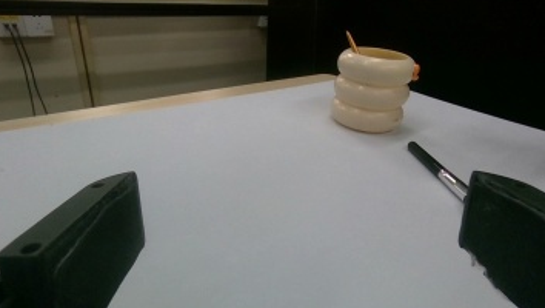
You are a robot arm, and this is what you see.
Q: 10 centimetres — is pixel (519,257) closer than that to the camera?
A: Yes
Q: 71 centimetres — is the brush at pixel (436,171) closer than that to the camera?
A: Yes
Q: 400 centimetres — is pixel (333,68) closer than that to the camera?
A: Yes
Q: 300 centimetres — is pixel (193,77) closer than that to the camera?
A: Yes
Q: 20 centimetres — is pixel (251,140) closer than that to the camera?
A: No
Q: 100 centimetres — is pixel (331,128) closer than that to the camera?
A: Yes
